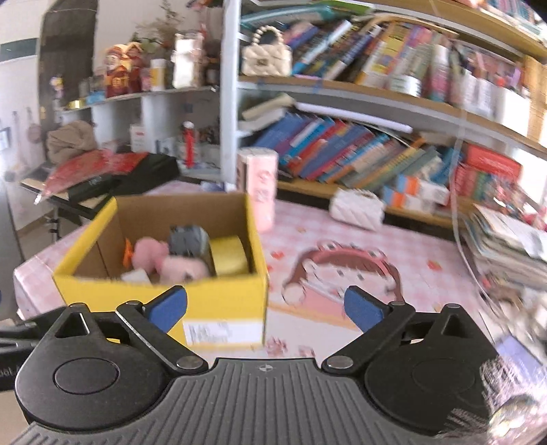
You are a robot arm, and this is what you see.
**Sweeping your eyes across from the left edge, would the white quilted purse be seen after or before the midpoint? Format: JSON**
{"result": "after"}

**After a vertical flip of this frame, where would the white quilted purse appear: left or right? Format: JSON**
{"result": "right"}

